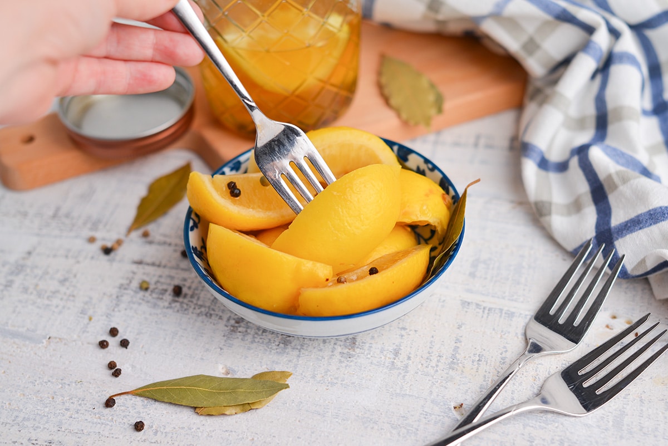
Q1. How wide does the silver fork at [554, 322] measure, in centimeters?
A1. 2.5 centimeters, roughly.

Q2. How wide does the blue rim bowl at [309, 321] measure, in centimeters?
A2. 11.4 centimeters, roughly.

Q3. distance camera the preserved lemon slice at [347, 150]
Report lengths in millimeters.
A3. It's 437 millimeters away.

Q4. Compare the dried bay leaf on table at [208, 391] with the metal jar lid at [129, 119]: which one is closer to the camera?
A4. The dried bay leaf on table is nearer the lens.

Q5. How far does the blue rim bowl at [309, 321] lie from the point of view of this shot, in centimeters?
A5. The camera is 38.2 centimeters from the blue rim bowl at [309, 321].

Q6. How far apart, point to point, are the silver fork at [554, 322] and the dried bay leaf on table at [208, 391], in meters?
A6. Approximately 0.166 meters.

